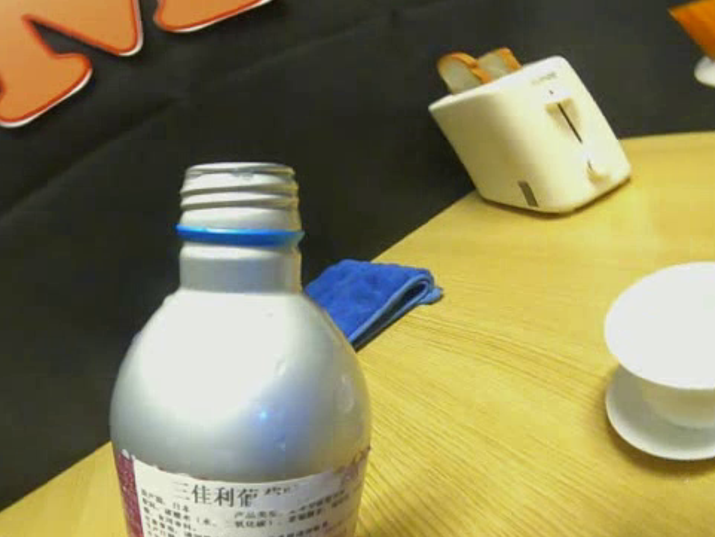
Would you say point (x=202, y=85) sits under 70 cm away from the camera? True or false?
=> True
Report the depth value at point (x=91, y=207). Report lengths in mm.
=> Roughly 412 mm
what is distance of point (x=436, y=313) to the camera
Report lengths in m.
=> Roughly 0.388 m
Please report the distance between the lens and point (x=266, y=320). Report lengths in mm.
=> Roughly 92 mm
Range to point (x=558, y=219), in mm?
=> Roughly 441 mm
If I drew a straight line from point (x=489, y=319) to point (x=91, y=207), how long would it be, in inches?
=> Roughly 14.9 in
